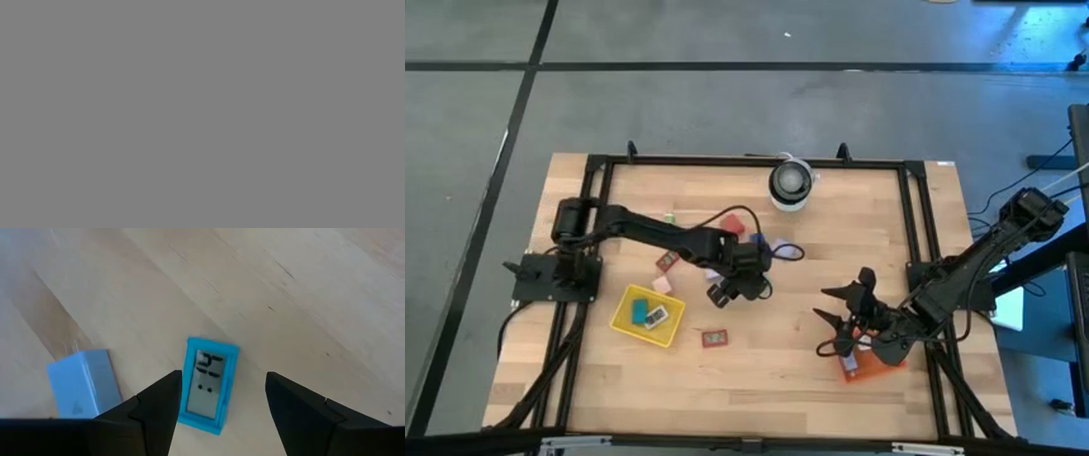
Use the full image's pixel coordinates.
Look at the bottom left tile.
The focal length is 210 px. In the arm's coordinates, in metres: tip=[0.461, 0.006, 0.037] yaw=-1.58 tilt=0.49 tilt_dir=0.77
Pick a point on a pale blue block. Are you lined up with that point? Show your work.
Pale blue block: pixel (83, 387)
Going straight down, the gripper lands at: (235, 371)
Error right in the picture ≈ -0.116 m
Error up in the picture ≈ -0.015 m
Picture right, in the arm's axes = (cos(yaw), sin(yaw)) = (cos(-1.58), sin(-1.58)) = (-0.009, -1.000)
Picture up, in the arm's axes = (-sin(yaw), cos(yaw)) = (1.000, -0.009)
Move = error right × picture right + error up × picture up = -0.116 × (-0.009, -1.000) + (-0.015) × (1.000, -0.009) = (-0.014, 0.116) m
New position = tip + move = (0.461, 0.006) + (-0.014, 0.116) = (0.447, 0.122) m
Distance to move = √((-0.014)² + 0.116²) = 0.117 m
Lined up (within 0.02 m)? 0.117 ≥ 0.02, so no
